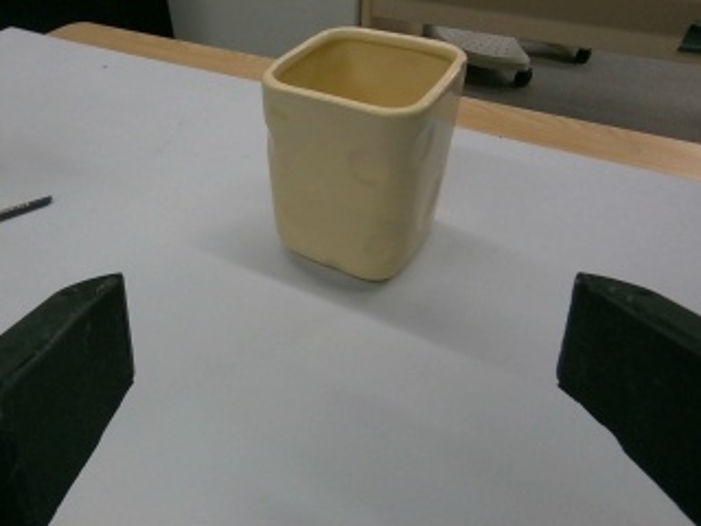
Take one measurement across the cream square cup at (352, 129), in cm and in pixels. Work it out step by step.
Real span ≈ 12.7 cm
Edge pixels: (324, 264), (373, 32)
Span in the image = √((373 − 324)² + (264 − 32)²) = 237 px
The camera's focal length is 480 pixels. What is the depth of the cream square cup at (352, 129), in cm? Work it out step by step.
Depth = focal length × real span / span in the image = 480 × 12.7 / 237 = 25.7 cm
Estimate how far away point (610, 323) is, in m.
0.08
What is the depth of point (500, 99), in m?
1.68
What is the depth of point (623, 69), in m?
1.80
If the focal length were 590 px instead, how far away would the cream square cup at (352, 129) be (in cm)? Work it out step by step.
Depth = focal length × real span / span in the image = 590 × 12.7 / 237 = 31.6 cm
